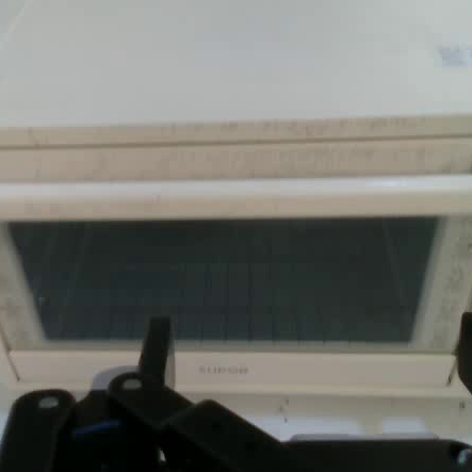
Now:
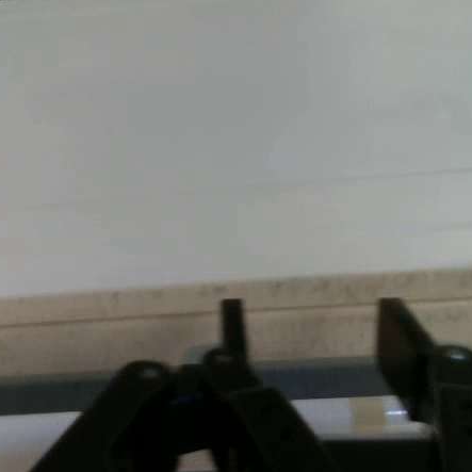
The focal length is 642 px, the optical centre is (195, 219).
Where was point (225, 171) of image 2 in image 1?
[241, 68]
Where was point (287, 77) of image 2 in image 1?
[288, 19]
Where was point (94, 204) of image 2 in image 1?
[158, 82]
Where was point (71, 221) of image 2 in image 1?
[145, 90]
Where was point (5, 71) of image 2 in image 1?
[97, 11]
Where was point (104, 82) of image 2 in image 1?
[165, 19]
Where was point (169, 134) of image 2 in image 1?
[207, 49]
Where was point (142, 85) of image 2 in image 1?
[190, 22]
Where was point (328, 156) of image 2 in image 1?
[307, 62]
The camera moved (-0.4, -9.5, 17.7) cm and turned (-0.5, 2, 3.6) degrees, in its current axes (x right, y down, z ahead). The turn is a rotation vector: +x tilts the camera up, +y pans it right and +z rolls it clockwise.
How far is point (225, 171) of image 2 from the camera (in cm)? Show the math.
Match in image 1: (241, 68)
Lens distortion: small
Corrected for the turn = (241, 68) rotated by (0.5, -2, -3.6) degrees = (209, 60)
Parallax in y = 60 - 171 = -111 px
Pixels from centre = 60 - 219 = -159 px
Depth = (focal length * move down - pixels from centre * move ahead) / parallax = (642 * (-9.5) - (-159) * 17.7) / (-111) = (-6099 - (-2814.3)) / (-111) = -3284.7 / (-111) = 29.6 cm
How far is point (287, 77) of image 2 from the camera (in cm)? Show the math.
Match in image 1: (288, 19)
Lens distortion: small
Corrected for the turn = (288, 19) rotated by (0.5, -2, -3.6) degrees = (253, 9)
Parallax in y = 9 - 77 = -68 px
Pixels from centre = 9 - 219 = -210 px
Depth = (focal length * move down - pixels from centre * move ahead) / parallax = (642 * (-9.5) - (-210) * 17.7) / (-68) = (-6099 - (-3717)) / (-68) = -2382 / (-68) = 35.0 cm
